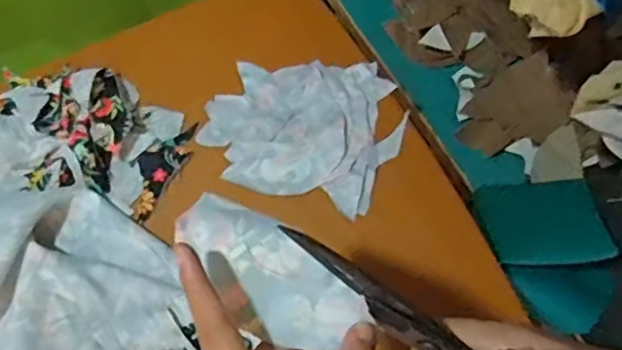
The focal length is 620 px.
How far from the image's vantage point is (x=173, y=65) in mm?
611

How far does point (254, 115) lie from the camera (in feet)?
1.934

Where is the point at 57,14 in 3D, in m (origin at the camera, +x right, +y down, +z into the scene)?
(-0.389, -0.246, 0.930)

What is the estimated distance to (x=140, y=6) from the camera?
0.973 metres

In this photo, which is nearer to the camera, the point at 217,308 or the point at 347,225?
the point at 217,308

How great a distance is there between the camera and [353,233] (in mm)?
559

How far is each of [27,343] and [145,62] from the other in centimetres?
28.3

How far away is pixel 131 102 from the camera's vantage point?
23.24 inches

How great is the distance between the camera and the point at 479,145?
0.691 m

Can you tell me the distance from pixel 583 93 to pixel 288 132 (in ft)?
0.817

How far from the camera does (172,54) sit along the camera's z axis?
0.613 metres

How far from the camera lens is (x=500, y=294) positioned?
526mm

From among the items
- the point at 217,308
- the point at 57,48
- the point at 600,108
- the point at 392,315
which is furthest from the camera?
the point at 57,48

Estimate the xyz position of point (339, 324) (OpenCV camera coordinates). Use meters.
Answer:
(0.013, 0.070, 0.293)

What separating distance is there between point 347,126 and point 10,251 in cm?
31.2

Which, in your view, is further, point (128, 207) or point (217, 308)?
point (128, 207)

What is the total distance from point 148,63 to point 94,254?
0.196 metres

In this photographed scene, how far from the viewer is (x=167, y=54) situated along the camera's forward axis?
61.2 centimetres

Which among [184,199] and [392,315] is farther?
[184,199]

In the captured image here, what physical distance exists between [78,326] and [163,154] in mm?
172

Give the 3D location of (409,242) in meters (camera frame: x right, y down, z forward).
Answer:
(0.084, 0.059, 0.548)

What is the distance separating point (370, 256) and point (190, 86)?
0.241 meters

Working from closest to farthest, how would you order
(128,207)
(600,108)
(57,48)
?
(600,108) → (128,207) → (57,48)
